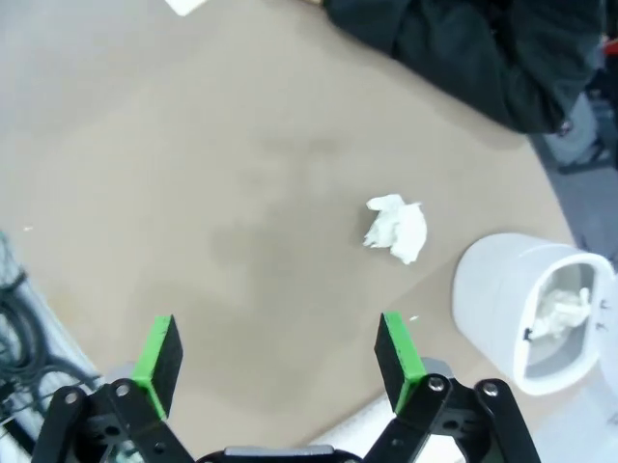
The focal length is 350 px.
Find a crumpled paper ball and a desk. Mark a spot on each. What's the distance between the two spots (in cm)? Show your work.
Crumpled paper ball: pixel (396, 229), depth ≈ 35.5 cm
Desk: pixel (194, 174), depth ≈ 34.0 cm
Offset across the image ≈ 21.4 cm
Depth offset = 35.5 - 34.0 = 1.5 cm
Straight-line distance = sqrt(offset across the image^2 + depth offset^2) = sqrt(21.4^2 + 1.5^2) = 21.5 cm
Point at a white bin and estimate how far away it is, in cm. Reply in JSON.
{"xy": [502, 290], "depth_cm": 27.5}
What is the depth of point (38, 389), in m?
0.51
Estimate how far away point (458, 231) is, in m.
0.36
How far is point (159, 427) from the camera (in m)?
0.08
